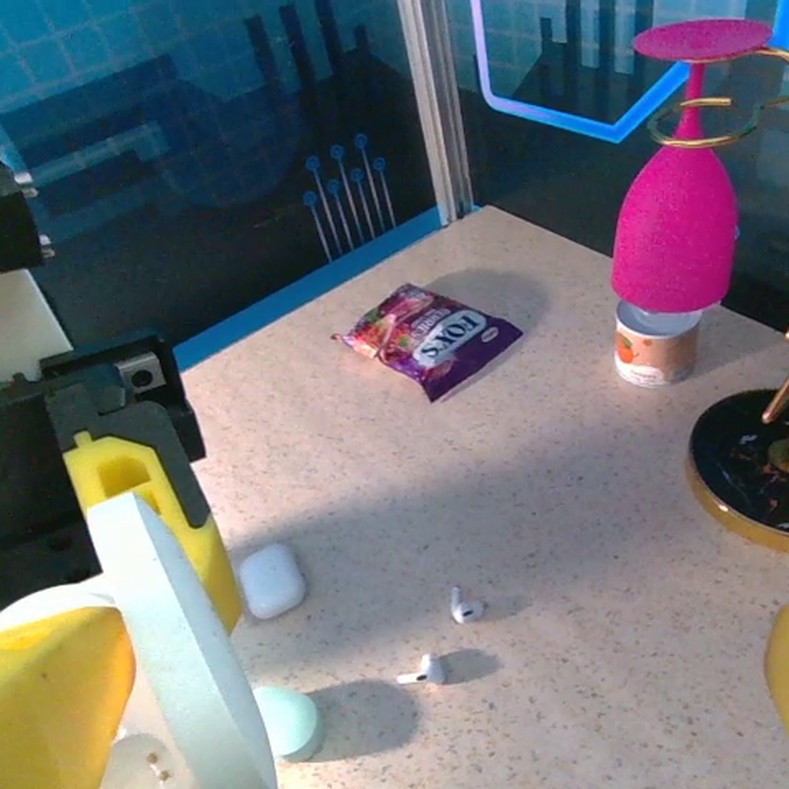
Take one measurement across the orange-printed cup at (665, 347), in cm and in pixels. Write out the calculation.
Actual size ≈ 7.3 cm
Endpoints: (615, 342), (696, 351)
Apparent size = √((696 − 615)² + (351 − 342)²) = 81 px
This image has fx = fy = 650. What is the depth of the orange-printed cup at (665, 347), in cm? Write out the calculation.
Depth = focal length × actual size ÷ apparent size = 650 × 7.3 ÷ 81 = 58.6 cm
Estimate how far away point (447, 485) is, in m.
0.563
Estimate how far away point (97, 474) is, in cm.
15.1
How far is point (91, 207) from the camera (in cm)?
67.9
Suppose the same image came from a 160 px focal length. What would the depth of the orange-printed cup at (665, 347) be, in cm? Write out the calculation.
Depth = focal length × actual size ÷ apparent size = 160 × 7.3 ÷ 81 = 14.4 cm
